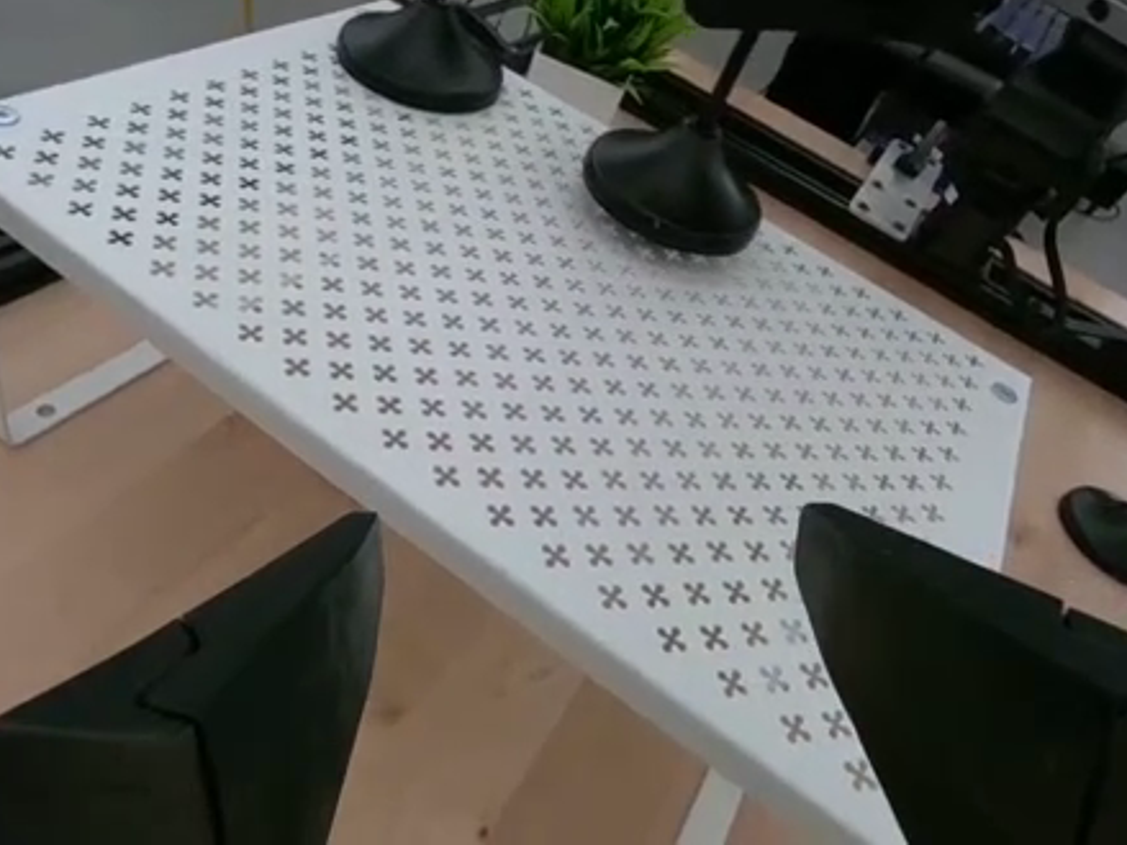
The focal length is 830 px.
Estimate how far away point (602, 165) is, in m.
0.304
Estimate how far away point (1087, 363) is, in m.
0.613
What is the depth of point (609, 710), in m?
0.321
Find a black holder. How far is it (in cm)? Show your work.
Position in the image: (417, 50)
Edges: (409, 3), (500, 94)
Apparent size = sqrt((500 - 409)^2 + (94 - 3)^2) = 129 px
Physical size: about 4.9 cm
Distance = focal length * physical size / apparent size = 830 * 4.9 / 129 = 31.5 cm
